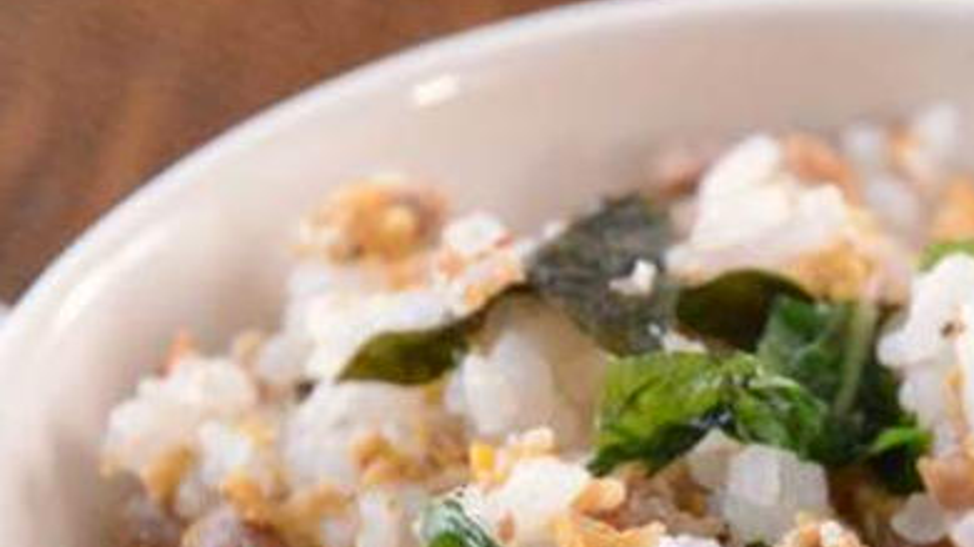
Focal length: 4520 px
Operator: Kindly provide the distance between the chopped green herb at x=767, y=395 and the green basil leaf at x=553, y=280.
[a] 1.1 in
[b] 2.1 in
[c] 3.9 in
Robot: a
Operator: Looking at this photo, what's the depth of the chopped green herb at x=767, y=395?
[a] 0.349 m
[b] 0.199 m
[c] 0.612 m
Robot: a
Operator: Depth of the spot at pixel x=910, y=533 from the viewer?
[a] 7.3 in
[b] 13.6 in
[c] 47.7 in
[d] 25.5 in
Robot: b
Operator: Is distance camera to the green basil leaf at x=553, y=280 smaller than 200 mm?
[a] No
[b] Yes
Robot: a
